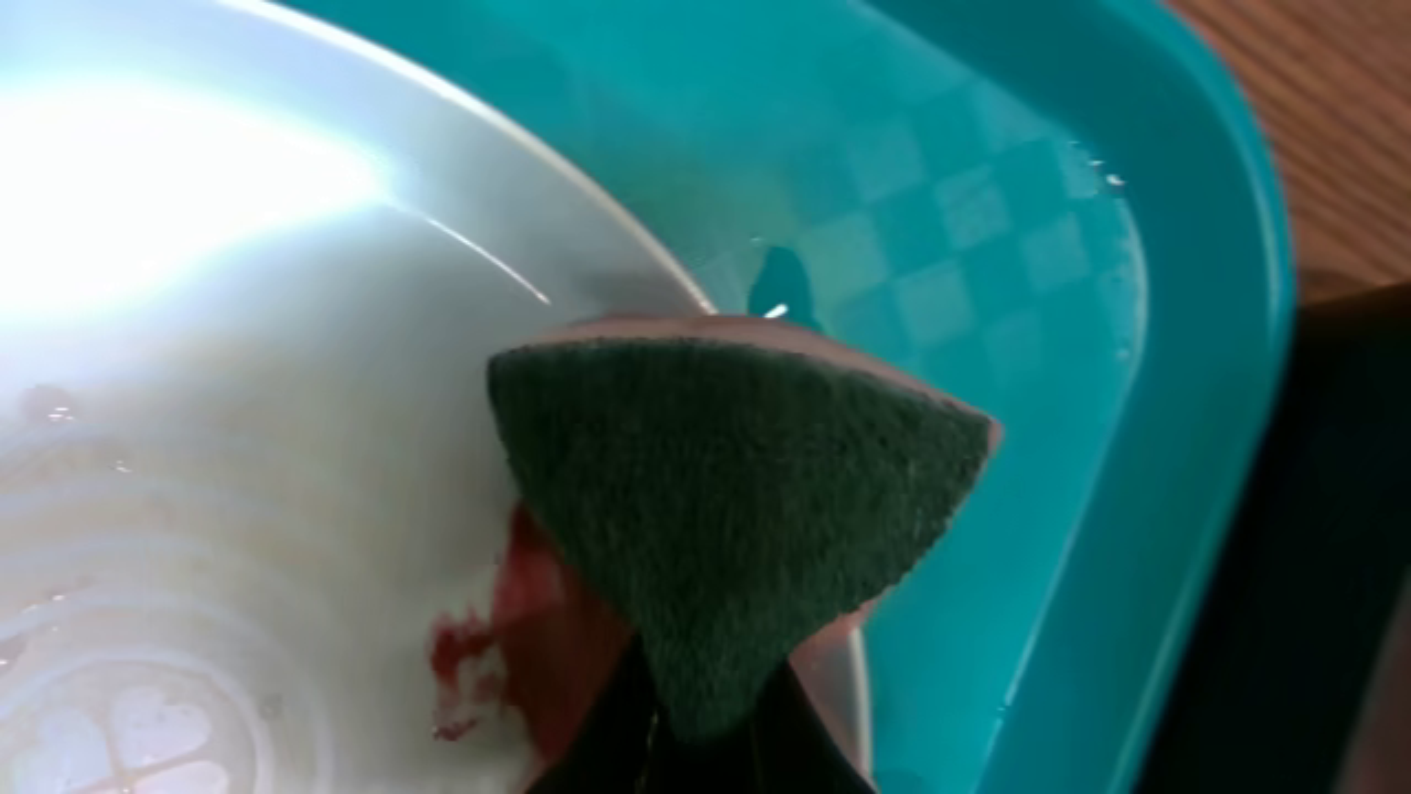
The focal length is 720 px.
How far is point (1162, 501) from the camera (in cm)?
11.8
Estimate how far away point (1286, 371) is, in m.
0.112
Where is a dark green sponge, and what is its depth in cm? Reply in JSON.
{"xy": [746, 477], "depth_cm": 7.0}
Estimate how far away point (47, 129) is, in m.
0.080
